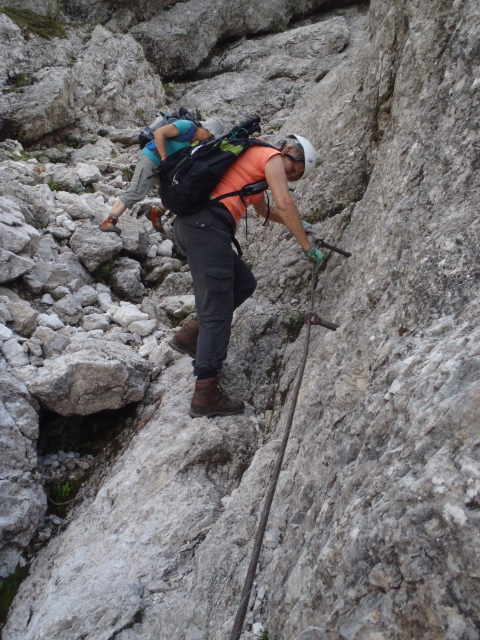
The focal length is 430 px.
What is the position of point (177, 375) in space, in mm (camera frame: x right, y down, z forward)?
(-851, 752, 5805)

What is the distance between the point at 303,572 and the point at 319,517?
33 centimetres

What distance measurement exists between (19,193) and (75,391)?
5.03 metres

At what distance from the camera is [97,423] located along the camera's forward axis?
5.54 meters

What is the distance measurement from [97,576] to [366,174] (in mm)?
5927

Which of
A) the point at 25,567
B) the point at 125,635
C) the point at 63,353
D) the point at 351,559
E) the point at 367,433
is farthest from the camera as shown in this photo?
the point at 63,353

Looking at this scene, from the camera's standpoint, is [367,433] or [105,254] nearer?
[367,433]

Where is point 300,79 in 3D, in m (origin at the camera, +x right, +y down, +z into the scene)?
(2.28, -9.07, 16.22)

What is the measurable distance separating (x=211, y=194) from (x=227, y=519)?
132 inches

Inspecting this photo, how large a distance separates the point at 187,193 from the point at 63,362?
251 cm

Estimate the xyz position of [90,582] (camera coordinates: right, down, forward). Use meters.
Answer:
(-1.24, 2.17, 3.55)

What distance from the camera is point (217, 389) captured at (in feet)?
16.8

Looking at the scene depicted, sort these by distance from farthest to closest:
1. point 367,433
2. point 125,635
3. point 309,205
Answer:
point 309,205
point 125,635
point 367,433

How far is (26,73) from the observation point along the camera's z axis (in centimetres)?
1390

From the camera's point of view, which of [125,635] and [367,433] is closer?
[367,433]

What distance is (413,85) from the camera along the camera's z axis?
503 cm

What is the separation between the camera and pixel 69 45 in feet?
51.4

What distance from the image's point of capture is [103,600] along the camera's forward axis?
3332mm

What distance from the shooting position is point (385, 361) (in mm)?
3098

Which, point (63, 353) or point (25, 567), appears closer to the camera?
point (25, 567)

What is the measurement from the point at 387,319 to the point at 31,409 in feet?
12.9

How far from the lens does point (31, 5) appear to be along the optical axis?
1611 centimetres

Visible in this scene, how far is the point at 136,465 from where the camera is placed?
15.1 ft
